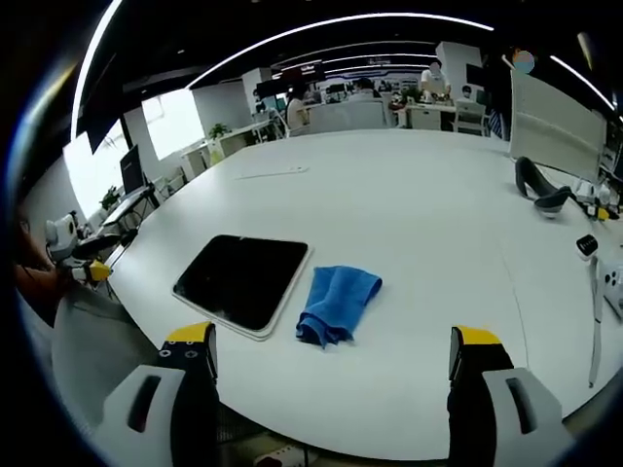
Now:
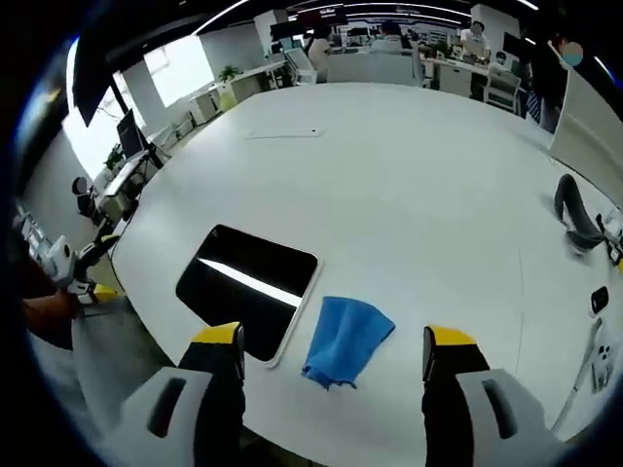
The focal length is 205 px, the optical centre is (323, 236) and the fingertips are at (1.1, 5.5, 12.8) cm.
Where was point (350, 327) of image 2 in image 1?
[340, 282]
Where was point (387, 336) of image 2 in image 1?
[376, 290]
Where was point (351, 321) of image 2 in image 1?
[341, 278]
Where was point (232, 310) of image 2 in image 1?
[227, 295]
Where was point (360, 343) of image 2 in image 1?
[352, 297]
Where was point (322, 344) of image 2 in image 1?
[317, 298]
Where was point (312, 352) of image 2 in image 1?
[309, 304]
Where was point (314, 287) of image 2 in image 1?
[305, 266]
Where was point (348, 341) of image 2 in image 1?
[339, 292]
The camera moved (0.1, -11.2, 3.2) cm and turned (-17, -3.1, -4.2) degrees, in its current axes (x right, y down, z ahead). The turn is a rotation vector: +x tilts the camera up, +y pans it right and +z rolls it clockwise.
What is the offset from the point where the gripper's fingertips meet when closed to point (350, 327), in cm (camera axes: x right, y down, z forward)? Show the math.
Match in image 1: (340, 282)
Lens distortion: small
Without the rotation = (340, 282) rotated by (17, 3.1, 4.2) degrees = (350, 222)
Shift in y = 222 - 327 = -105 px
Pixels from centre = 222 - 236 = -14 px
Depth = (focal length * move down - pixels from centre * move ahead) / shift = (205 * (-11.2) - (-14) * 3.2) / (-105) = (-2296 - (-44.8)) / (-105) = -2251.2 / (-105) = 21.4 cm
Right of the camera ≈ 3.0 cm
Down from the camera ≈ 10.2 cm
From the fingertips = (right, down, depth) - fingertips = (3.0, 10.2, 21.4) - (1.1, 5.5, 12.8) = (1.9, 4.7, 8.6) cm
Between the fingers? no
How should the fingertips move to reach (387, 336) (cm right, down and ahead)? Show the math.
Match in image 1: (376, 290)
Lens distortion: too large to triangulate
Depth by eye ≈ 20.9 cm
Right of the camera ≈ 7.4 cm
Down from the camera ≈ 11.5 cm
From the fingertips = (right, down, depth) - fingertips = (7.4, 11.5, 20.9) - (1.1, 5.5, 12.8) = (6.3, 6.0, 8.1) cm
Between the fingers? no
